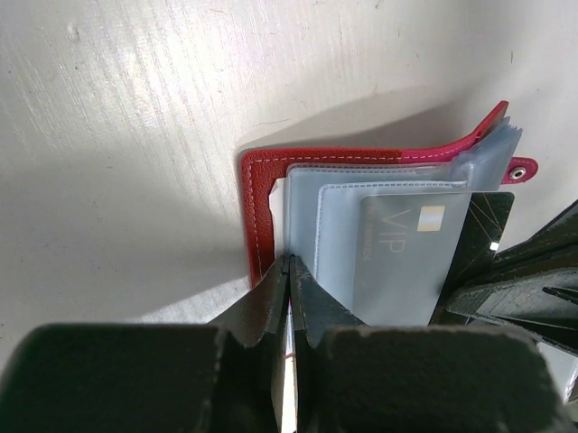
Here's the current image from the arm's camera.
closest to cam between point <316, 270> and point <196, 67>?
point <196, 67>
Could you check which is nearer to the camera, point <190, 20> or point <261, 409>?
point <261, 409>
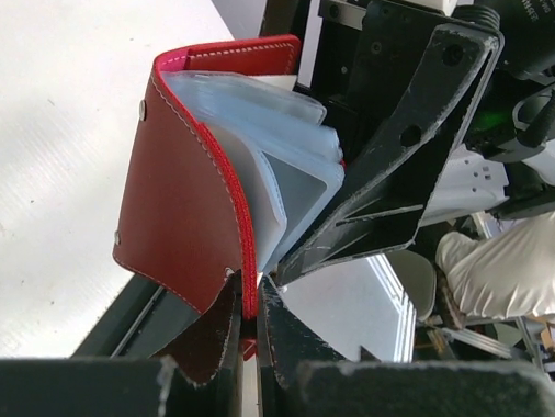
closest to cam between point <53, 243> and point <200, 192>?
point <200, 192>
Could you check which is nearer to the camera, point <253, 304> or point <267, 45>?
point <253, 304>
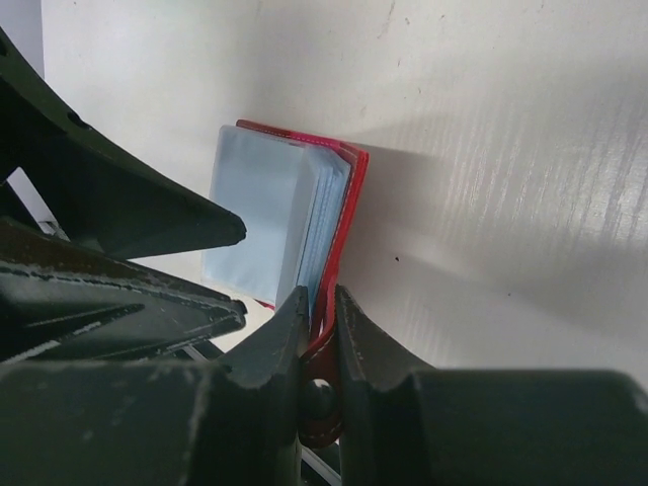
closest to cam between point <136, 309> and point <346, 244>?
point <136, 309>
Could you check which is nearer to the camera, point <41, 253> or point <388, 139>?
point <41, 253>
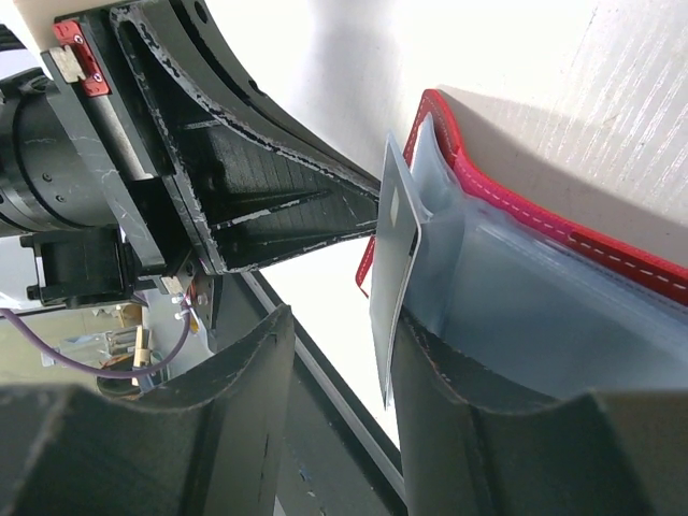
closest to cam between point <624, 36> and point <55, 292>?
point <624, 36>
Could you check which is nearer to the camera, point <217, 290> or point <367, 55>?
point <367, 55>
